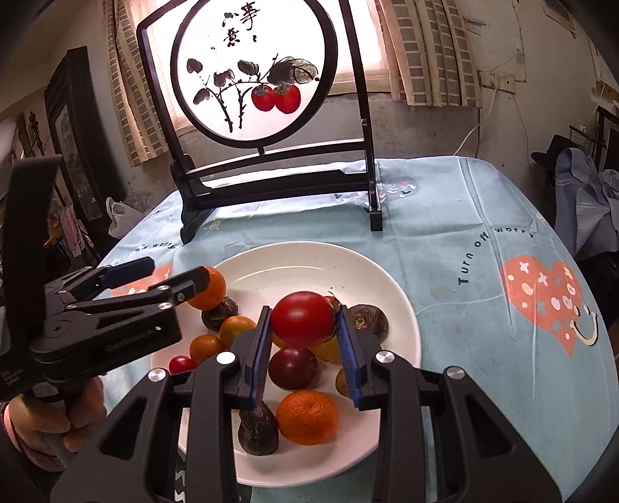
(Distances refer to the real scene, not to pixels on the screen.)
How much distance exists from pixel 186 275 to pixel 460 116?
104.8 centimetres

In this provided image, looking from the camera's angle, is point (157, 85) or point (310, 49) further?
point (157, 85)

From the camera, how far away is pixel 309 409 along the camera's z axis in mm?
136

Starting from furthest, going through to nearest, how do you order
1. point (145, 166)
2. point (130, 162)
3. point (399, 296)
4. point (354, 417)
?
point (145, 166), point (130, 162), point (399, 296), point (354, 417)

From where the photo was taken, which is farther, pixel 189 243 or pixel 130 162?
pixel 130 162

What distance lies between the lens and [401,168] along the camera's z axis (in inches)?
17.53

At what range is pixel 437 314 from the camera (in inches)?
7.74

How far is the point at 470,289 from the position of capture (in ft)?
0.672

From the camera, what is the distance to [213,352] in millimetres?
190

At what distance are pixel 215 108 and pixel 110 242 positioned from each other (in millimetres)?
1477

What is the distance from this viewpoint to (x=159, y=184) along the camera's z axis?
1.164 metres

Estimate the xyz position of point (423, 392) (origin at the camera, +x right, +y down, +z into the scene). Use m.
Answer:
(0.040, 0.048, 0.064)

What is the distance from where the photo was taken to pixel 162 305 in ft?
0.329

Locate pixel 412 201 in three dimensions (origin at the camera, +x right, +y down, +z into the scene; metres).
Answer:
(0.173, -0.084, 0.356)

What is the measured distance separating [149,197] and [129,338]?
149.5 cm

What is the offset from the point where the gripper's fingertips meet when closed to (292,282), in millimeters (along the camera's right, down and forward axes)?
(-17, -2, 144)

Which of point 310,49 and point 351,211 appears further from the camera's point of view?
point 351,211

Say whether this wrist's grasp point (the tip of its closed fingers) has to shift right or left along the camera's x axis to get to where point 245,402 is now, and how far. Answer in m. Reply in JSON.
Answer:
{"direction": "left", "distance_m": 0.021}

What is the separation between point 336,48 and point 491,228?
31.1 cm

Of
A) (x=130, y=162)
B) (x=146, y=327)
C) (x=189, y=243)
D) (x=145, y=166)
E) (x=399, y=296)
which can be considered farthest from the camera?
(x=145, y=166)

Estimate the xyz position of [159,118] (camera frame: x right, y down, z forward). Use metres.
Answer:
(-0.268, -0.244, 0.323)

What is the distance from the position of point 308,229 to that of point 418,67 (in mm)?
632

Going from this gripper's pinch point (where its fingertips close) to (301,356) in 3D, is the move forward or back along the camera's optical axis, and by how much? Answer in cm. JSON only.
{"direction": "forward", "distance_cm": 3.8}

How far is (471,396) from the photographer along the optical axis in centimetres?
5.2

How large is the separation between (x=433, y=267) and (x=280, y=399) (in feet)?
0.686

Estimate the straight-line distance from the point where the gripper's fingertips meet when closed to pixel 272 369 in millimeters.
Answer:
74

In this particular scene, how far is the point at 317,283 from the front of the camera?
266mm
